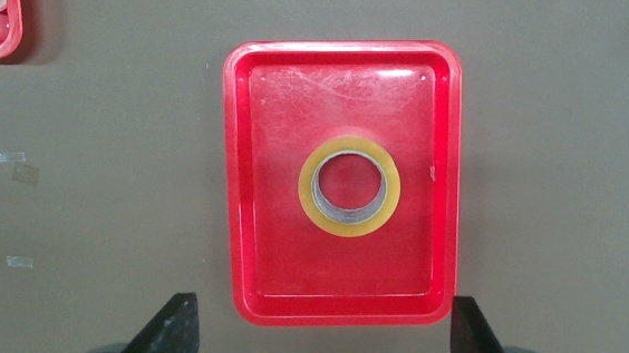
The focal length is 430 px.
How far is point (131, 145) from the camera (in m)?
0.514
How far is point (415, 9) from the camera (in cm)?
49.6
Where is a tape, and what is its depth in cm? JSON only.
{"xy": [338, 221], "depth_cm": 48.2}
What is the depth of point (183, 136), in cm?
51.4
